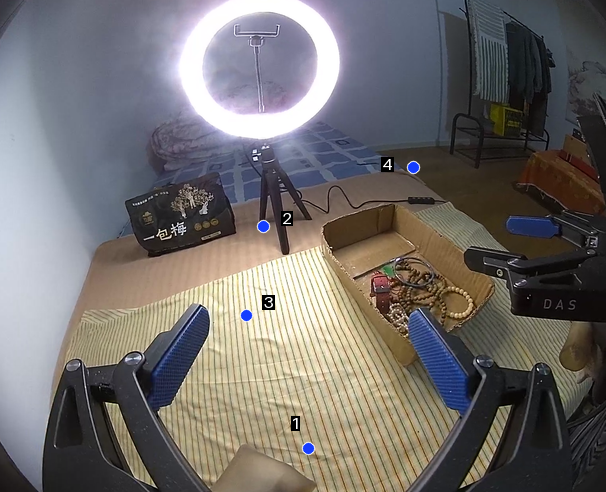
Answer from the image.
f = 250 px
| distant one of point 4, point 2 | point 4 |
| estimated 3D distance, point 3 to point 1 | 21.7cm |
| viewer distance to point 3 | 35.9cm |
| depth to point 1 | 20.2cm |
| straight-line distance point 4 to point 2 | 139.7cm |
